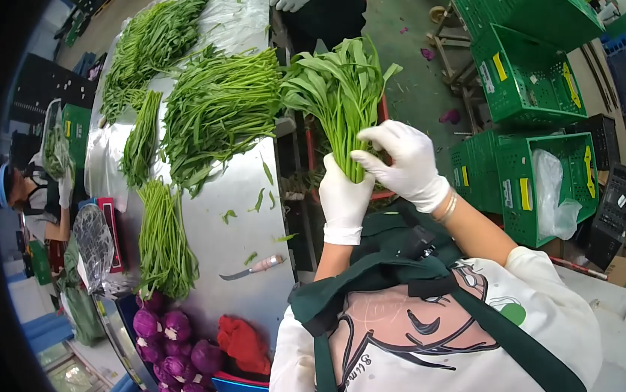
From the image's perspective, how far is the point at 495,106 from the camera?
658mm

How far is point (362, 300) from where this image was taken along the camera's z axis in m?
0.248

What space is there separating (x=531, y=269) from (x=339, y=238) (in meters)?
0.288

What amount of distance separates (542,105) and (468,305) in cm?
126.2

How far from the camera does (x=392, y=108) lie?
4.398ft

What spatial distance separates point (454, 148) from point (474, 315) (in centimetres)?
133.4

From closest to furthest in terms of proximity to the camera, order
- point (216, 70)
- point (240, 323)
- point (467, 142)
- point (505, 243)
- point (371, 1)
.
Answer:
point (505, 243)
point (216, 70)
point (240, 323)
point (467, 142)
point (371, 1)

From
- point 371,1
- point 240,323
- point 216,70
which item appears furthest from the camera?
point 371,1

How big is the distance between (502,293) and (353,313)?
170 millimetres

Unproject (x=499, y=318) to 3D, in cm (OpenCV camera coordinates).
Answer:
(17.5, 12.3, 14.4)

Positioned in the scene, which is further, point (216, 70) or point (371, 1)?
point (371, 1)

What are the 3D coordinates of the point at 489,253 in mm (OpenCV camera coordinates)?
(260, 89, 262)

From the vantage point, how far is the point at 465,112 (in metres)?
1.169

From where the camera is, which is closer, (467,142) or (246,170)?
(246,170)

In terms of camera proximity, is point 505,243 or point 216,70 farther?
point 216,70

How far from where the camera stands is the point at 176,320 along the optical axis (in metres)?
0.574

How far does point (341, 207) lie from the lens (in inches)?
13.11

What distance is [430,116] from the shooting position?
4.155 feet

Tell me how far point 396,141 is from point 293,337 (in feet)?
0.990

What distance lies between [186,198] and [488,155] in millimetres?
1219

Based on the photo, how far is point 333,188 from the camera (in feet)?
1.117

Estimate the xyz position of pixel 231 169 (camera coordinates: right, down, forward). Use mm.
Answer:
(-223, -71, 599)

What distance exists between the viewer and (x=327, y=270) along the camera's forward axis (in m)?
0.352
